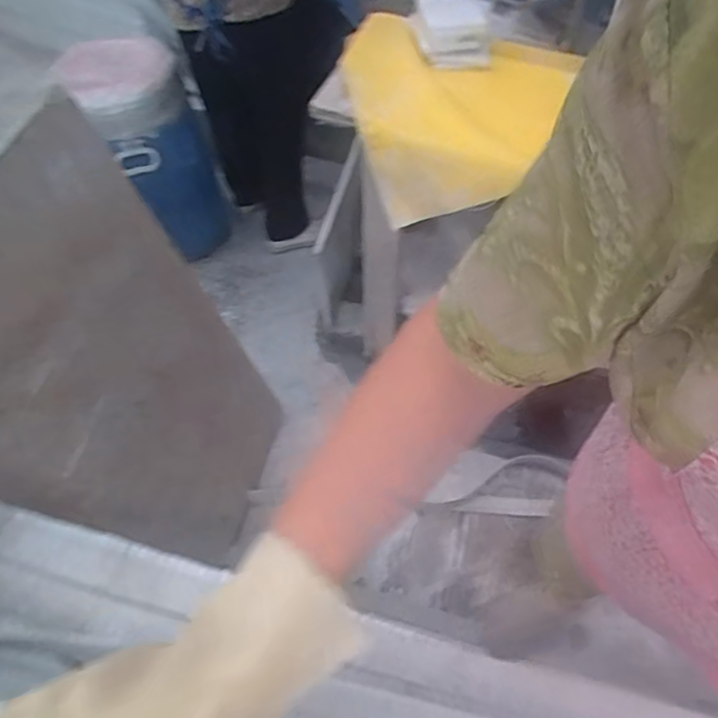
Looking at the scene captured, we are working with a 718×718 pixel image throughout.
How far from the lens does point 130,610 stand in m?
0.493

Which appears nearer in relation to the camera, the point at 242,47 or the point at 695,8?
the point at 695,8

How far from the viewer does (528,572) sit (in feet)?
3.471

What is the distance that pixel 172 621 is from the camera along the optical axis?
1.599 feet

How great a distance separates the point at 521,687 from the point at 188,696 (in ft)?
1.055

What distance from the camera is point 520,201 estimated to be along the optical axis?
23.3 cm

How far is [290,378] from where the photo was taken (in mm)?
1593

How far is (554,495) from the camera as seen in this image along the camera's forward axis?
115.3 centimetres

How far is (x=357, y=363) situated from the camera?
157.6 centimetres

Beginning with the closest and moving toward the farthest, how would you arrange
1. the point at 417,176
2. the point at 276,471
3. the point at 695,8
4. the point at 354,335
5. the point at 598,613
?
the point at 695,8 → the point at 417,176 → the point at 598,613 → the point at 276,471 → the point at 354,335

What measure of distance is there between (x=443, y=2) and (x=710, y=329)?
3.338ft

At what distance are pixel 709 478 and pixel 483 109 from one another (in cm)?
87.5

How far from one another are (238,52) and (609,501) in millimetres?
1243

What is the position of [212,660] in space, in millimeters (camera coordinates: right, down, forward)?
(-63, 128, 245)

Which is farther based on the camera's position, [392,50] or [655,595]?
[392,50]

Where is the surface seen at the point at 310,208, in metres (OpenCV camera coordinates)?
(-0.158, -0.493, 1.833)

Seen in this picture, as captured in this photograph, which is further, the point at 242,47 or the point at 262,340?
the point at 262,340

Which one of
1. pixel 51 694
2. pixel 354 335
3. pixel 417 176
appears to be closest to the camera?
pixel 51 694

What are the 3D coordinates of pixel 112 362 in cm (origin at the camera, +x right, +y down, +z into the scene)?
(-32.4, 0.3, 74.4)

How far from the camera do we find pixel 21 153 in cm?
57.0

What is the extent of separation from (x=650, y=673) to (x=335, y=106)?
1156 millimetres

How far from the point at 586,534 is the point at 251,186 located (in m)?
1.628

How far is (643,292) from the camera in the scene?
211 millimetres
